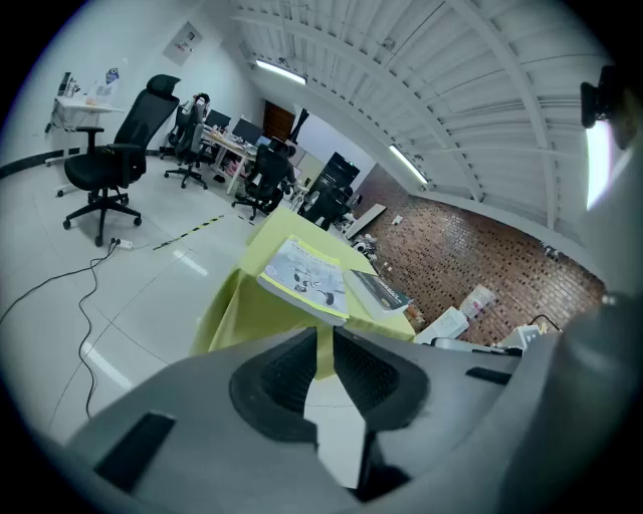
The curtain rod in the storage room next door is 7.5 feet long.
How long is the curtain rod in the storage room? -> 7.5 feet
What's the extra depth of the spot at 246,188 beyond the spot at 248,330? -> 161.2 cm
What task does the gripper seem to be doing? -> Reaching to pick up a book
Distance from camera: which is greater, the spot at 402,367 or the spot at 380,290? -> The spot at 380,290
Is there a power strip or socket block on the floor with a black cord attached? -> Yes, there is.
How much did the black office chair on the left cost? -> I can't tell the chair's price from a photo.
